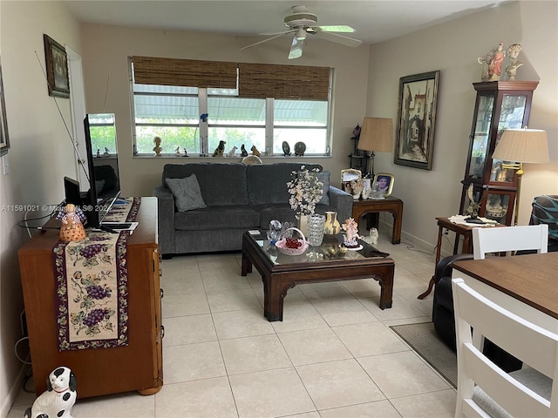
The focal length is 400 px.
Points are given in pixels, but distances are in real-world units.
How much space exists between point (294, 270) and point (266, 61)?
3.65 m

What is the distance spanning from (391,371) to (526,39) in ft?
9.61

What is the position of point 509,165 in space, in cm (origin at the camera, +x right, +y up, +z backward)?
(191, 36, -331)

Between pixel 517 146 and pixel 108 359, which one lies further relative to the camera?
pixel 517 146

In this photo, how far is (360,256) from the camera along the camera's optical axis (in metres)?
3.09

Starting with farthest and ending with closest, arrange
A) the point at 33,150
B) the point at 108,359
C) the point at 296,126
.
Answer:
the point at 296,126 > the point at 33,150 > the point at 108,359

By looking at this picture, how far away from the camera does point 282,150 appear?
5926 millimetres

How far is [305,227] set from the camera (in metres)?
3.42

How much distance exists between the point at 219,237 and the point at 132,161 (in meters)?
1.94

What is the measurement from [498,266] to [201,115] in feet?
14.5

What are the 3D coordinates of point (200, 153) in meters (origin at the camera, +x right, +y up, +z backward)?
(-1.09, 0.77, -5.56)

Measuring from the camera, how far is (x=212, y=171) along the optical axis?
4.57m

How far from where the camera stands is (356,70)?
230 inches

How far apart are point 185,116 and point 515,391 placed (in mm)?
5029

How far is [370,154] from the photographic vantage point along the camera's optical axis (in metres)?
5.68

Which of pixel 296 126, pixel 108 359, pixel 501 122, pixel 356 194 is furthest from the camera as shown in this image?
pixel 296 126

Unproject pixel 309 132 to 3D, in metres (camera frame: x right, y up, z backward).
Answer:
(0.45, 1.14, -5.98)

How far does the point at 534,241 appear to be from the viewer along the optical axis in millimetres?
2209

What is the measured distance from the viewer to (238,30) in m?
4.95

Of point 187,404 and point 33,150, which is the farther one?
point 33,150

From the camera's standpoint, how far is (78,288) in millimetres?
1880

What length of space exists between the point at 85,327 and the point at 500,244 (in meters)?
2.18

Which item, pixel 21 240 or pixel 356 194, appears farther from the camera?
pixel 356 194
